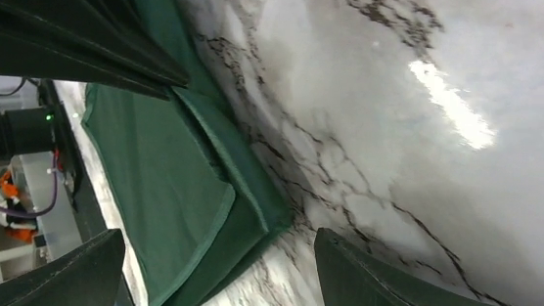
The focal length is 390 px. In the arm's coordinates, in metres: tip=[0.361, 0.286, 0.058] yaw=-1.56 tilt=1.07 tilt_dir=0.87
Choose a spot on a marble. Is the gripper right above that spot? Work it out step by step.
Marble: at (378, 71)
Going straight down, the gripper lands at: (294, 216)
Gap right in the picture: about 0.039 m
Gap up in the picture: about 0.061 m
Picture right, in the arm's axes = (cos(yaw), sin(yaw)) = (cos(-1.56), sin(-1.56)) = (0.011, -1.000)
Picture up, in the arm's axes = (-sin(yaw), cos(yaw)) = (1.000, 0.011)
Move = gap right * picture right + gap up * picture up = 0.039 * (0.011, -1.000) + 0.061 * (1.000, 0.011) = (0.061, -0.038) m
Target = tip + move = (0.361, 0.286) + (0.061, -0.038) = (0.422, 0.248) m
Length of the move = sqrt(0.061^2 + (-0.038)^2) = 0.072 m
Lined up (within 0.02 m)? 0.072 >= 0.02, so no
